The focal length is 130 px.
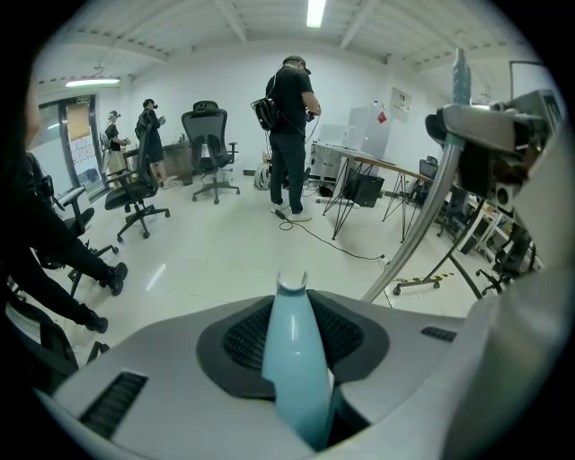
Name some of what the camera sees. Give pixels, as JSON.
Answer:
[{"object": "broom shaft", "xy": [420, 228]}]

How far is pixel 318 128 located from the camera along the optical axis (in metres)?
2.04

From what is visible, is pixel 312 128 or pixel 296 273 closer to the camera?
pixel 296 273

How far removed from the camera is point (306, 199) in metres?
1.86

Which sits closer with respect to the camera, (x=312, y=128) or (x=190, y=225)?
(x=190, y=225)

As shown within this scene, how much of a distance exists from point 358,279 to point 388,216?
1.40 meters

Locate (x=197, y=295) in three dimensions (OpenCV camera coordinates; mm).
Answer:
(-541, 399, 659)

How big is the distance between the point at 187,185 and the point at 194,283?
6.789 ft

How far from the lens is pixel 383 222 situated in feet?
5.18

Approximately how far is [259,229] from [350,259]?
0.83 m

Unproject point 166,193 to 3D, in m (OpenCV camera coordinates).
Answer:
(-1.967, -0.544, 1.704)

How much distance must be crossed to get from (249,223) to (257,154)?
5.552 feet

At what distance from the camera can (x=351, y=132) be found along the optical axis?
120.3 cm

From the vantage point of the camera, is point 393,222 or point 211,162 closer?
point 211,162

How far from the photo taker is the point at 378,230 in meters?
1.42

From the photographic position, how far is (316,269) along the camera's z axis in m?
0.92

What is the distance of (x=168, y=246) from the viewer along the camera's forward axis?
0.91 meters

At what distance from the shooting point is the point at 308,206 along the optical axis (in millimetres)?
1708
